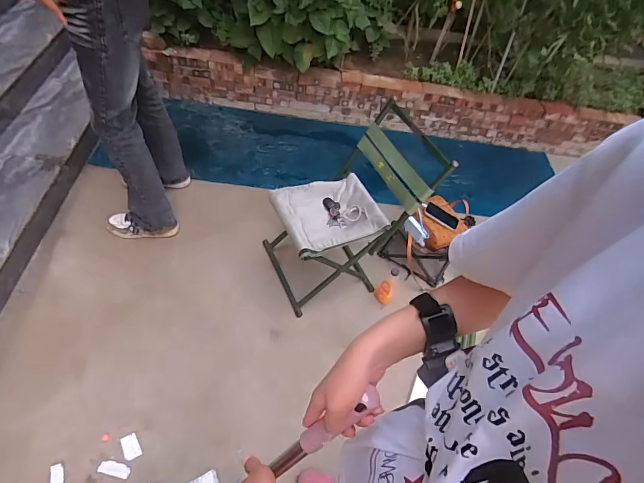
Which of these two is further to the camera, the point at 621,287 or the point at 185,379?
the point at 185,379

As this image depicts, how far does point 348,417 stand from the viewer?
0.427m

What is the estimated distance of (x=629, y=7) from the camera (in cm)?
163.6

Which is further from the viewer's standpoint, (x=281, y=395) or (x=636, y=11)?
(x=636, y=11)

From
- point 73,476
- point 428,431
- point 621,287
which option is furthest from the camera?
point 73,476

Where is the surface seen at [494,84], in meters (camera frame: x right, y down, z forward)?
(0.904, -0.826, 2.061)

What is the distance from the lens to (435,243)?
1566 millimetres

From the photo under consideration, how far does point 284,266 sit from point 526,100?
1.596 meters

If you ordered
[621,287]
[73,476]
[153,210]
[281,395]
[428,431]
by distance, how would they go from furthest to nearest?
1. [153,210]
2. [281,395]
3. [73,476]
4. [428,431]
5. [621,287]

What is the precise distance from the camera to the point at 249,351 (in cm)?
137.2

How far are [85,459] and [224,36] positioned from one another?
1.833 metres

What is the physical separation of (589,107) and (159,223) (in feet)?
7.519

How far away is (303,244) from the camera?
130.3cm

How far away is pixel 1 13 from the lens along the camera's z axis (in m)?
1.757

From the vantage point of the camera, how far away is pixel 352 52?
7.112ft

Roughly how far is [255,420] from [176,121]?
1.530 metres

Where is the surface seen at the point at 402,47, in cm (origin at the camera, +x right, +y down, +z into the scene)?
(47.2, -113.9, 231.0)

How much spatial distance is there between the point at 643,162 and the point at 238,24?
6.594 feet

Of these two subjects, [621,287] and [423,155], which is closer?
[621,287]

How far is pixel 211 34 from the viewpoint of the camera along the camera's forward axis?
1967 mm

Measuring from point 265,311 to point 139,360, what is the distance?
448 mm

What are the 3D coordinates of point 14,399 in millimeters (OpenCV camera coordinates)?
(-898, 462, 1149)

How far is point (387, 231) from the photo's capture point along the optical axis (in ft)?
4.485
